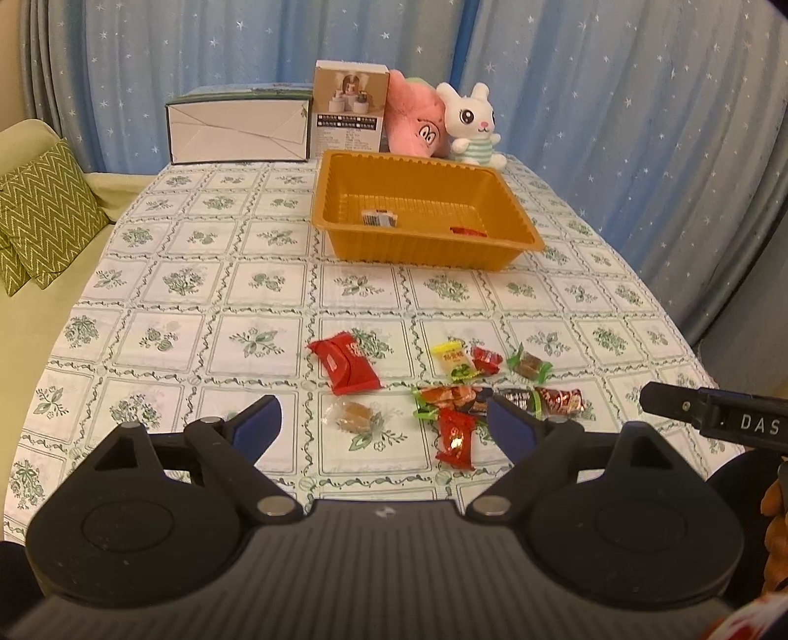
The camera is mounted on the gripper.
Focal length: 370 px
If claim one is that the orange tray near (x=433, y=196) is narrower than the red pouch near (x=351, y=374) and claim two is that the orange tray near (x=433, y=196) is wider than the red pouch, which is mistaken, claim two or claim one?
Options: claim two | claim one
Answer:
claim one
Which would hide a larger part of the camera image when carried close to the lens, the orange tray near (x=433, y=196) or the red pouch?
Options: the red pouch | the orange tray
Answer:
the orange tray
